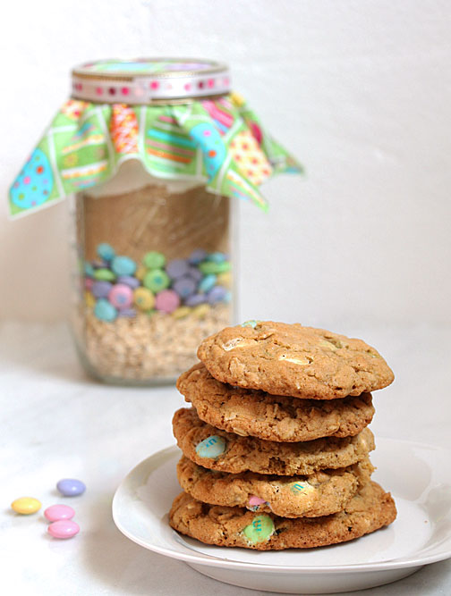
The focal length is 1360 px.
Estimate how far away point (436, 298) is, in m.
0.84
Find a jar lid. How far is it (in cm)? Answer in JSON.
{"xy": [148, 79], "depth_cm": 70.6}
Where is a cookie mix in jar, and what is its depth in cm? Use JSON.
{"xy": [149, 206], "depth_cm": 71.9}
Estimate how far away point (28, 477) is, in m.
0.64
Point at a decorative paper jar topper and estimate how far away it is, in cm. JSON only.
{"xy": [151, 133], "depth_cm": 70.4}
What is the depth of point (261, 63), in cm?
80.1
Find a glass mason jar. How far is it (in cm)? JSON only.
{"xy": [150, 274], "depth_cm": 72.4}
